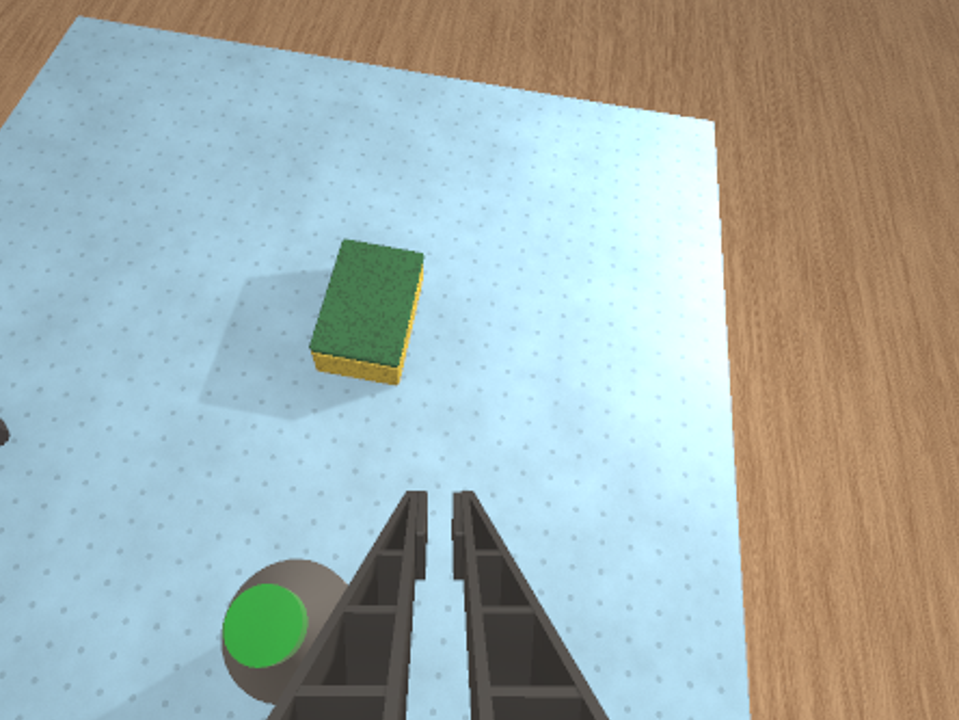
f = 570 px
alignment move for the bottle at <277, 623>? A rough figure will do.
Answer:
left 6 cm; down 8 cm
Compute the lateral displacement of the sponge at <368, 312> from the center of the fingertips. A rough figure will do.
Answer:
left 6 cm
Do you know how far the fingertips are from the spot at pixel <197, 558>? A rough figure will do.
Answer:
33 cm
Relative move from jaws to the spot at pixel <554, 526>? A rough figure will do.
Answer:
right 9 cm; down 15 cm; forward 26 cm
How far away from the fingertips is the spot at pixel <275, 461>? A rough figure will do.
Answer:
32 cm
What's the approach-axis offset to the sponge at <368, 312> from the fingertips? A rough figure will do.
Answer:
32 cm
